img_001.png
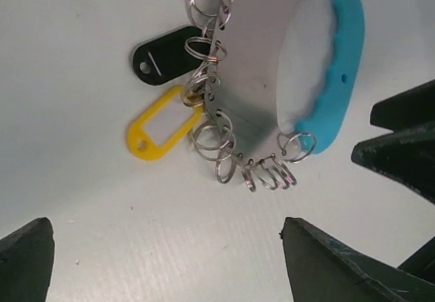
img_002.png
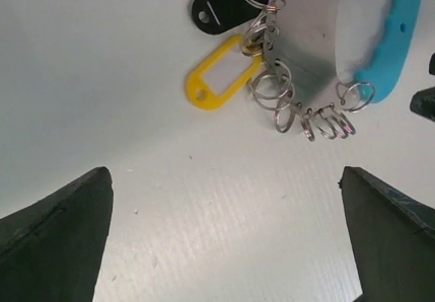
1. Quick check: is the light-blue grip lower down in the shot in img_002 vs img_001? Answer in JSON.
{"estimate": "no"}
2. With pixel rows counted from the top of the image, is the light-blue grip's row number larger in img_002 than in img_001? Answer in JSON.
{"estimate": "no"}
